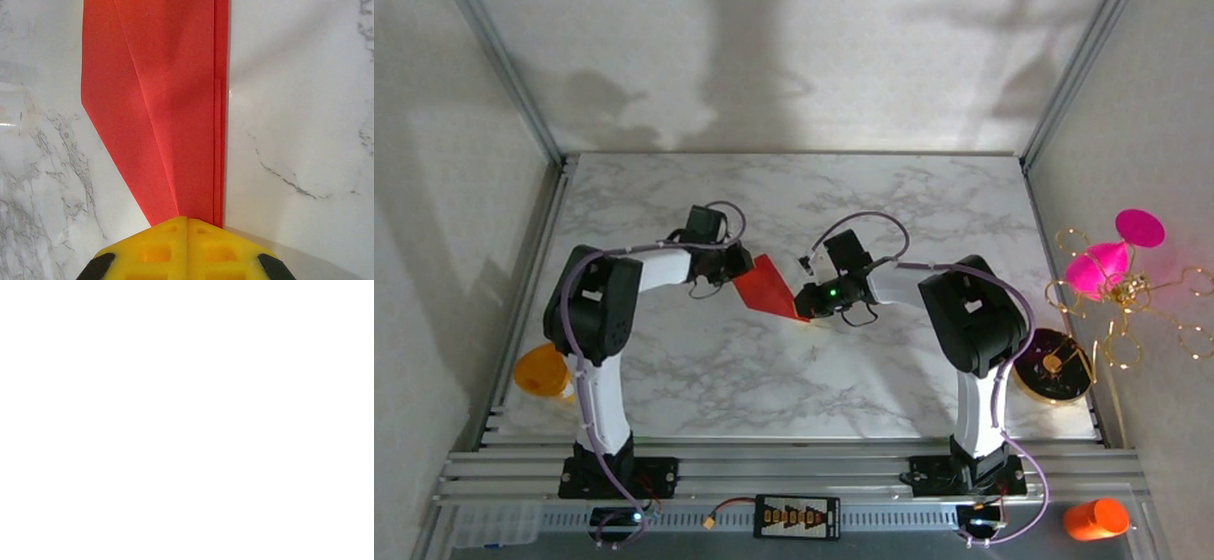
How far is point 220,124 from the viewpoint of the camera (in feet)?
0.28

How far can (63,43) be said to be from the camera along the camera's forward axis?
6.02 inches

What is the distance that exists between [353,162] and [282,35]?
4.4cm

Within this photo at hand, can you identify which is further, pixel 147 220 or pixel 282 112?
pixel 147 220

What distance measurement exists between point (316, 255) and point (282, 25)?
0.07m

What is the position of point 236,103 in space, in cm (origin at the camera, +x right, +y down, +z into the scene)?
(1.8, -1.4, 8.3)

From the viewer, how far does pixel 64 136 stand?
154 mm

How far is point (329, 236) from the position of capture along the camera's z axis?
0.219 feet

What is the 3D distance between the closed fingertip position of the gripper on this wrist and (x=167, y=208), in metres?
0.01

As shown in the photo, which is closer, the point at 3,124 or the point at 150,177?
the point at 150,177

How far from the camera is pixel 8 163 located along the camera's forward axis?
21.5 centimetres

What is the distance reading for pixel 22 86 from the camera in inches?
7.66

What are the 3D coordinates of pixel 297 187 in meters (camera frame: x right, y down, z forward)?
(0.035, 0.014, 0.071)

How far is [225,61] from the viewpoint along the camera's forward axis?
0.08m

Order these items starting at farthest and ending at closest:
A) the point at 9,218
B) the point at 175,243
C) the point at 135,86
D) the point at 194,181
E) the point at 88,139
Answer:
the point at 9,218 > the point at 88,139 > the point at 135,86 > the point at 194,181 > the point at 175,243

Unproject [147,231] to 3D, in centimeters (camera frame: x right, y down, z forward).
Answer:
(-1.3, 3.0, 7.7)

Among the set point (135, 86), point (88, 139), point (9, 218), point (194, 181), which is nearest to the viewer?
point (194, 181)

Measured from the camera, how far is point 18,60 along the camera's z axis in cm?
19.8

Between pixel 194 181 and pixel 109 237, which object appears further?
pixel 109 237

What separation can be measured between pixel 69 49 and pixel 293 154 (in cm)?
14.9

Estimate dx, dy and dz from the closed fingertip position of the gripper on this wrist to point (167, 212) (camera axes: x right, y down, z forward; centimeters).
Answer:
(-0.9, -0.5, 0.8)

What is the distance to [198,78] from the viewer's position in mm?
89

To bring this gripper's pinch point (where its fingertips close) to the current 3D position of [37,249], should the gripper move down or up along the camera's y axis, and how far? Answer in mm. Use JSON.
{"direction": "down", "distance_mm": 49}

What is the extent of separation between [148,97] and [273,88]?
55mm

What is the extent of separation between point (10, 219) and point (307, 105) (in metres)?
0.26

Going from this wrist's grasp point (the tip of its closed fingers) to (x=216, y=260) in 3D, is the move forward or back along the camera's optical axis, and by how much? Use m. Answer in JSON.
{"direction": "back", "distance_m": 0.021}

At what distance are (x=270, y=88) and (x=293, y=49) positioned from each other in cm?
1.3
